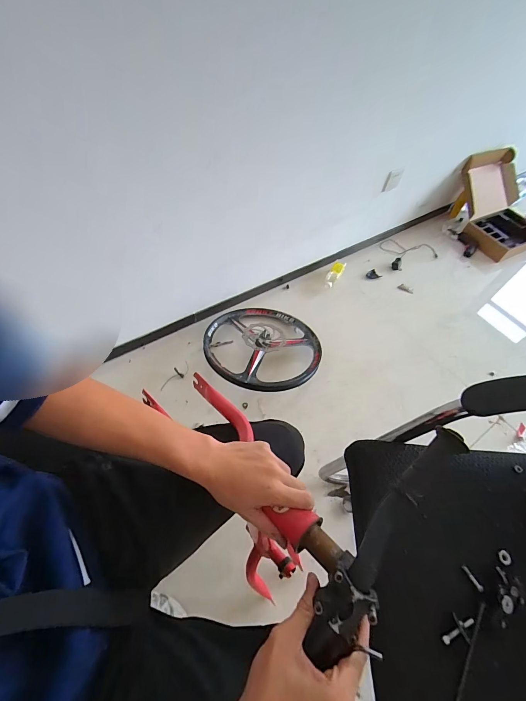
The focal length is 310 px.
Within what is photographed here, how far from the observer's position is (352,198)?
4.141ft

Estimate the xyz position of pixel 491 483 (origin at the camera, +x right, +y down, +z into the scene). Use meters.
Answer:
(0.372, 0.216, 0.502)

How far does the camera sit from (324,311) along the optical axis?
1280mm

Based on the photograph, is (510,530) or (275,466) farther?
(510,530)

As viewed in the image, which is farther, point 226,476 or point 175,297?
point 175,297

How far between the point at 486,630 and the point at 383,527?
0.969ft

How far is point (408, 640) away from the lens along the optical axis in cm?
39.4

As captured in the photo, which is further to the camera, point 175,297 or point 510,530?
point 175,297

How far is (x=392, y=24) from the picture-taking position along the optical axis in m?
0.595

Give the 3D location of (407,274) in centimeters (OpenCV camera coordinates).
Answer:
(69.3, -36.5, 148.1)

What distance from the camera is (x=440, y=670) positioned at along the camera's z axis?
373 mm

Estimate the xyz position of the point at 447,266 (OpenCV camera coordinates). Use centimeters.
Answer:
(92.5, -41.9, 154.9)

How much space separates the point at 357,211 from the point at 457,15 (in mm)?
650

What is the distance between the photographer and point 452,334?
1282 millimetres

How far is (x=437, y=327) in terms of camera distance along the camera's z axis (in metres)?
1.310

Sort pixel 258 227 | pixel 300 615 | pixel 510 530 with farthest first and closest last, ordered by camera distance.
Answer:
pixel 258 227 → pixel 510 530 → pixel 300 615

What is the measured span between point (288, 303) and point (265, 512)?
1001 millimetres

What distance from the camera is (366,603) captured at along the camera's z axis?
270mm

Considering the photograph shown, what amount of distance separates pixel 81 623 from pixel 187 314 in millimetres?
958

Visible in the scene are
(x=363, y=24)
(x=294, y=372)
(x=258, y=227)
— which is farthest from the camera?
(x=294, y=372)

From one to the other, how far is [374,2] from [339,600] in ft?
2.637

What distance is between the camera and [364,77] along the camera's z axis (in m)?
0.740

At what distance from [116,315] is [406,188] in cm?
136.7
